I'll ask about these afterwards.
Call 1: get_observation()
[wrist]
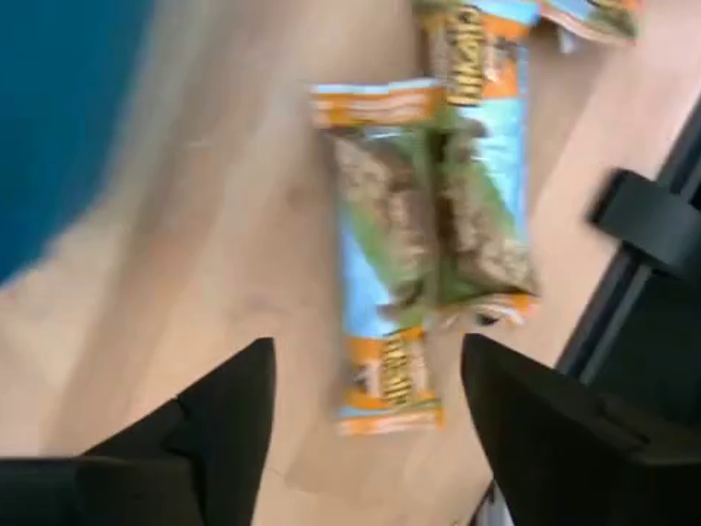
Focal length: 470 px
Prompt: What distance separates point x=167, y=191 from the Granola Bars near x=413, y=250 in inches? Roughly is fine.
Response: About 4 inches.

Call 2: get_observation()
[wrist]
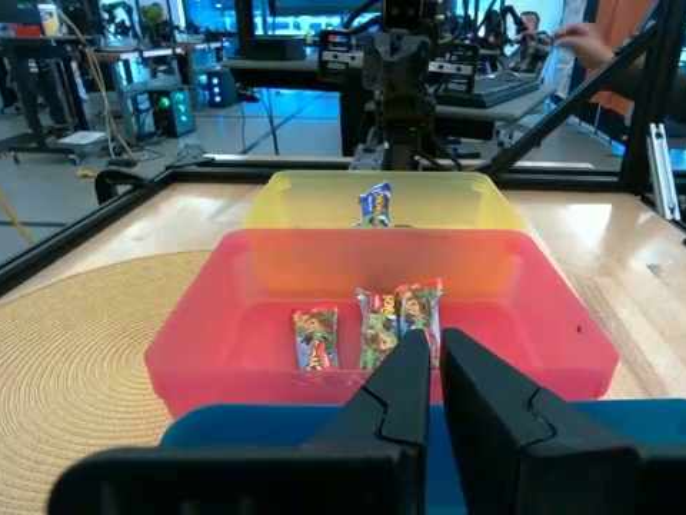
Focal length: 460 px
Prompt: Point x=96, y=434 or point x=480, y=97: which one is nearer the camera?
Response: Point x=96, y=434.

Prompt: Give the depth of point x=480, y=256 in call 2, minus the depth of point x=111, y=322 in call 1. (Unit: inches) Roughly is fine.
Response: 9 inches.

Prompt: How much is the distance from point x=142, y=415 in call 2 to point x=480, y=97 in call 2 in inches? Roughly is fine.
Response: About 37 inches.

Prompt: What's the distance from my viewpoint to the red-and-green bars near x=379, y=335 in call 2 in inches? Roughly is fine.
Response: About 14 inches.

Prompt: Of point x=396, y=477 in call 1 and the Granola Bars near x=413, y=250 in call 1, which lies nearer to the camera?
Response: The Granola Bars near x=413, y=250 in call 1.

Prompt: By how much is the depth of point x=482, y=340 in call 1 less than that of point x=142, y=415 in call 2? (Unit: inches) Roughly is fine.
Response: 8 inches.

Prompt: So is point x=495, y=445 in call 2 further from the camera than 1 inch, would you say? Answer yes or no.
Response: Yes.

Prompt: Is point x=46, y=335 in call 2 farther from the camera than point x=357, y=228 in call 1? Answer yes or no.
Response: Yes.

